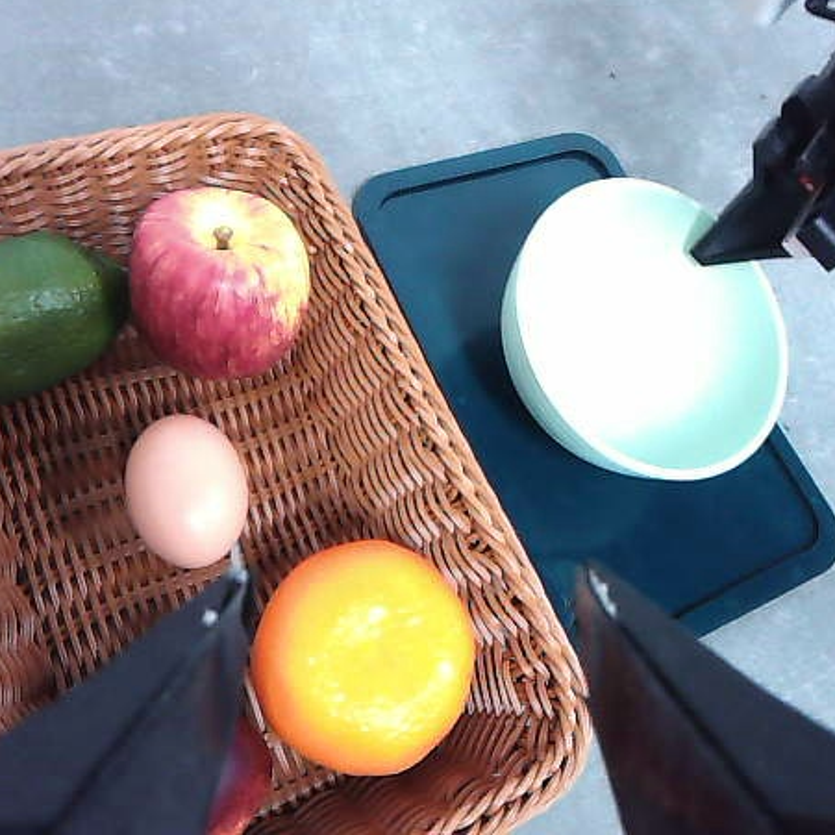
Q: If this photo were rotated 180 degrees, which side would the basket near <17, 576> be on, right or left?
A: right
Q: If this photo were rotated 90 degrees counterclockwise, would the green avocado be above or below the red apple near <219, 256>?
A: below
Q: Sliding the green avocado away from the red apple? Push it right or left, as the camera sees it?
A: left
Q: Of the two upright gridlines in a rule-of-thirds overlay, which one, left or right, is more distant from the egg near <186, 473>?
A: right
